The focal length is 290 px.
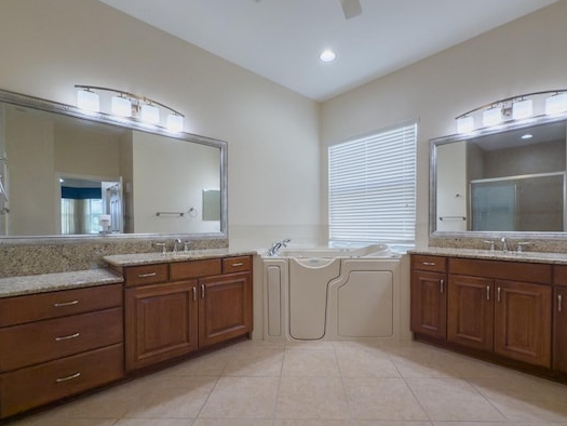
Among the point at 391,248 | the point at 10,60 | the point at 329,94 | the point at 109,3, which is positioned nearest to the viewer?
the point at 10,60

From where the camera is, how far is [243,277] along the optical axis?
2558 mm

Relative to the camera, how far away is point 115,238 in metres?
2.35

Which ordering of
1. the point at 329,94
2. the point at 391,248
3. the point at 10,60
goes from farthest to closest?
the point at 329,94 > the point at 391,248 > the point at 10,60

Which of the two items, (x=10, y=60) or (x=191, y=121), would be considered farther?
(x=191, y=121)

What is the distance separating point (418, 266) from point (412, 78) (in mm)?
2016

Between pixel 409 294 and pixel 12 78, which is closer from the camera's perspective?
pixel 12 78

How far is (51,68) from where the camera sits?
2150 millimetres

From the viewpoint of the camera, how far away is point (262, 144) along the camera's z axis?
3.40m

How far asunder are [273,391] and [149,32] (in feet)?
9.87

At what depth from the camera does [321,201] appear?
399 cm

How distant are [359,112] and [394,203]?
1.23 m

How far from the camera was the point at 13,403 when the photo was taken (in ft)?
4.94

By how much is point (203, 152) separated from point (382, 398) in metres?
2.54

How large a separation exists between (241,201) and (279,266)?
35.5 inches

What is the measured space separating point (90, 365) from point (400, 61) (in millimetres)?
3695

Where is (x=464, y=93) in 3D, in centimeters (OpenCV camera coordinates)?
(172, -112, 270)

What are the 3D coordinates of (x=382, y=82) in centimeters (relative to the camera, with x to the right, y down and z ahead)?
(116, -149, 335)

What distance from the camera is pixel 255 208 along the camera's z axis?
328 cm

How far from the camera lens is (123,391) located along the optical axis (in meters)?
1.83

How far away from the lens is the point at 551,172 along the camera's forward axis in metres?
2.20

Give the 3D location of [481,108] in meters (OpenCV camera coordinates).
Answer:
(1.78, -0.93, 2.54)
